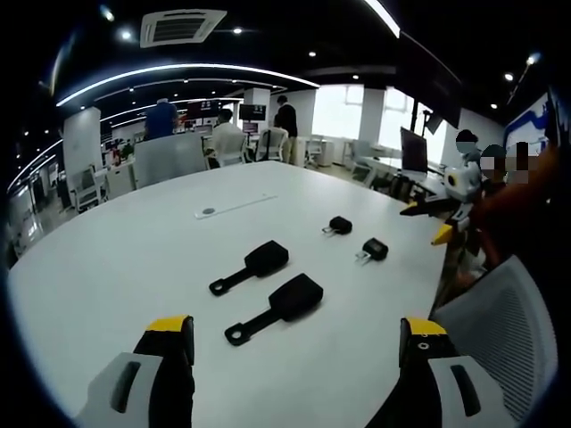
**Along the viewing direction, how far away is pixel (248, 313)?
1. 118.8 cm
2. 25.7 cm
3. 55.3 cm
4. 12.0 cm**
2

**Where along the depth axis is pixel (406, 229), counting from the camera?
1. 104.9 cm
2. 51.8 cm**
2

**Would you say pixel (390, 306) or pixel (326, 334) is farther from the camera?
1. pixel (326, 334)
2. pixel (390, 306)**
2

